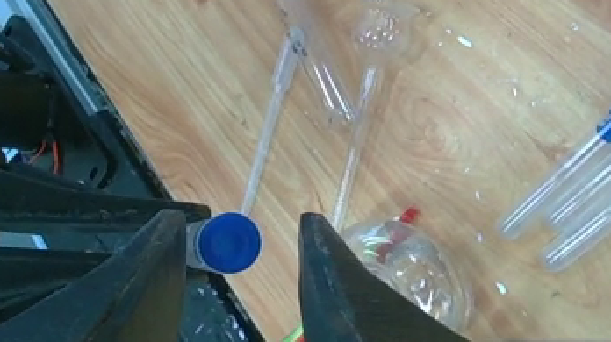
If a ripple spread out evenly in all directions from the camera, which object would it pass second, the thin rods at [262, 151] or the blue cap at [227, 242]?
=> the thin rods
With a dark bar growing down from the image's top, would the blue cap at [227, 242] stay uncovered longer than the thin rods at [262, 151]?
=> yes
